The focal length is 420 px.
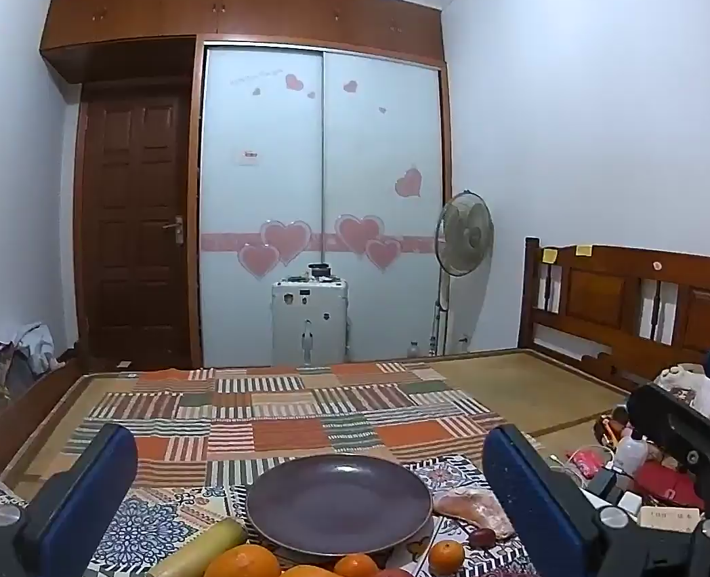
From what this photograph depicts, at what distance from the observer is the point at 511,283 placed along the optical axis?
80.20 inches

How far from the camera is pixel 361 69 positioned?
231.8cm

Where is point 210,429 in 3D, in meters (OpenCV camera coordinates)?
(-0.365, 0.360, 0.976)

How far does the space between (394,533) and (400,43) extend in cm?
272.2

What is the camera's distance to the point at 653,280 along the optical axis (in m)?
1.201

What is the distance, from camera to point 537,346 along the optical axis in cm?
181.0

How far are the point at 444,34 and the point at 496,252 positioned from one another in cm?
156.0

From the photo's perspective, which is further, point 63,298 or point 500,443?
point 63,298

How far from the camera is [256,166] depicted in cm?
222.1

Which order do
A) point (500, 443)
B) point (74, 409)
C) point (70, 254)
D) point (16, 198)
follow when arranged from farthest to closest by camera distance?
point (70, 254) > point (16, 198) > point (74, 409) > point (500, 443)

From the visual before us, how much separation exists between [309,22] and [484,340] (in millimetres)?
2145

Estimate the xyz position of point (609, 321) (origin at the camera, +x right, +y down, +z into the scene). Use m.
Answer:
(0.982, 0.113, 1.381)

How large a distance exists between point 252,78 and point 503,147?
144.7 cm

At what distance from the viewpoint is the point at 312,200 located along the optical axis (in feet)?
7.643

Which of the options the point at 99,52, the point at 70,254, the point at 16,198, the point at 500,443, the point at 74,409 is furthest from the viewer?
the point at 70,254

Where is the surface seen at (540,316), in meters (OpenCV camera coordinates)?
(0.855, 0.118, 1.773)

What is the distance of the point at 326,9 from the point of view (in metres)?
2.177

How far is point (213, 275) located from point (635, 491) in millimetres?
2146

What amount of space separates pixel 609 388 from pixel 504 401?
1.585 ft

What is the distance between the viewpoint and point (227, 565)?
0.243 m

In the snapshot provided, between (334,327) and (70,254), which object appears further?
(70,254)

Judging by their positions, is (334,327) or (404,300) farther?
(404,300)

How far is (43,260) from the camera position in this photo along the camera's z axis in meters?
2.074
